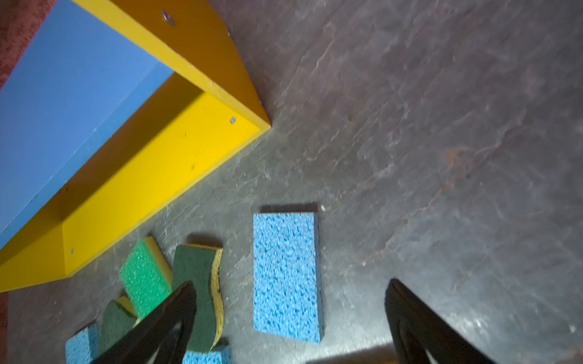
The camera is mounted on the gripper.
Input: Does moving the yellow underside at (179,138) a short way to the right in the image take it farther from the light blue sponge at (286,251)?
Output: no
Input: In normalised coordinates running from -1 at the right edge to +1 at the left edge, is the green-topped sponge at (120,317)'s horizontal coordinate positive or negative?
Output: positive
Input: Would cropping away the left half of the photo leave the yellow underside in it?
Output: no
Input: On a round trip from its current spot to the green-topped sponge at (120,317) and back, does the gripper's return leg head left in the camera view?
Output: no
Input: Suppose the picture is rotated 270 degrees clockwise. Is the scourer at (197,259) then in the top or bottom half?
Output: bottom
Input: In a copy of this image mirrored top-to-bottom, is the light blue sponge at (286,251) to the left or right of the scourer?
Output: right
